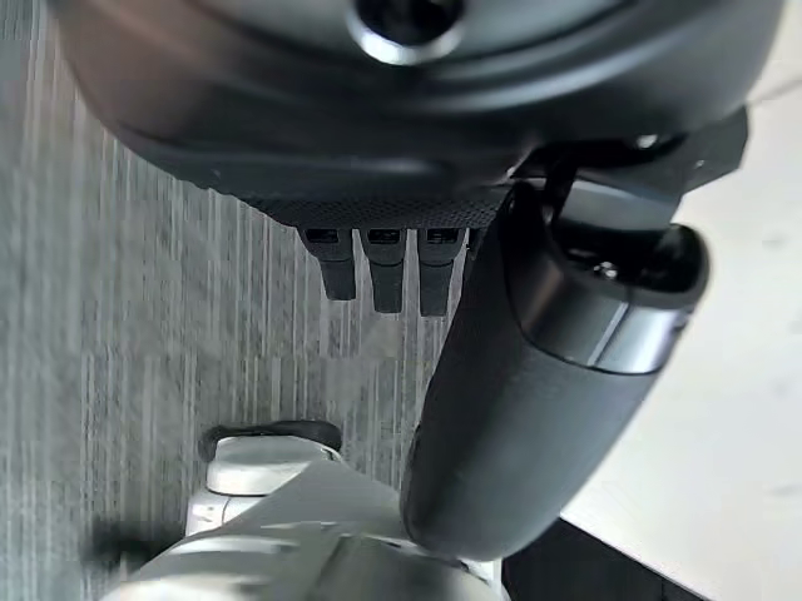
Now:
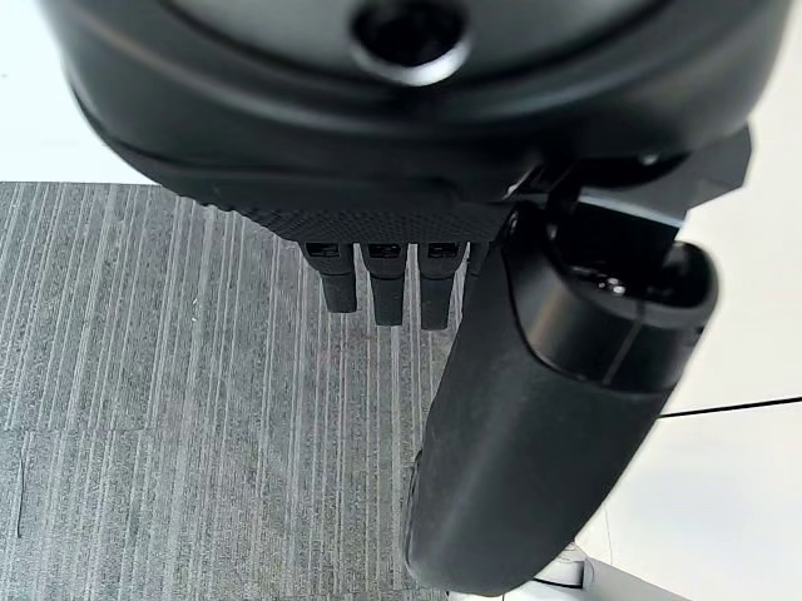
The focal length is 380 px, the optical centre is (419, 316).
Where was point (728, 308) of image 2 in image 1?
hidden
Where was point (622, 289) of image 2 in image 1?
on the gripper
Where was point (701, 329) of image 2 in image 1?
on the gripper
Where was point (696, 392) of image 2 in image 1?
hidden
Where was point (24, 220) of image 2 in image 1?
out of view
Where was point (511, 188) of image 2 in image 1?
on the gripper
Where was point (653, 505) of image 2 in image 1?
hidden
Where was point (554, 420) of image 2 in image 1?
on the gripper
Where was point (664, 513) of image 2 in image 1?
hidden
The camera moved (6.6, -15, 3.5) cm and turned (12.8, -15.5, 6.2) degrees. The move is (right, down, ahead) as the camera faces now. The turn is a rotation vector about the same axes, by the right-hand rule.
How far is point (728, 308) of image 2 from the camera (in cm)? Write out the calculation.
Match in image 1: hidden, so can't triangulate
Estimated depth ≈ 32.2 cm
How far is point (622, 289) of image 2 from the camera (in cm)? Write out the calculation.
Match in image 1: it moves with the camera, so can't triangulate
Estimated depth ≈ 5.7 cm
